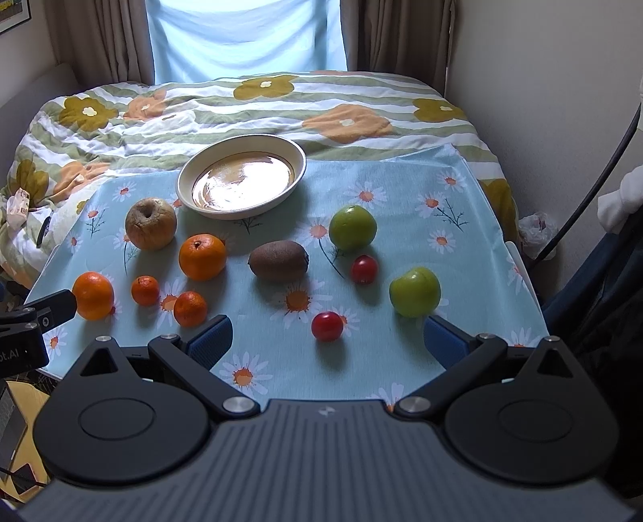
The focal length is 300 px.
Question: What distance separates the spot at pixel (428, 219) from the camera?
(A) 59.3 centimeters
(B) 40.0 centimeters
Answer: (B) 40.0 centimeters

Question: Is the spot at pixel (98, 161) set back farther from the camera than the spot at pixel (203, 23)?
(A) No
(B) Yes
Answer: (A) No

Question: From where this photo was taken, how far away is the spot at pixel (214, 132)?
(A) 92.4 centimeters
(B) 233.8 centimeters
(C) 147.0 centimeters
(D) 58.1 centimeters
Answer: (A) 92.4 centimeters

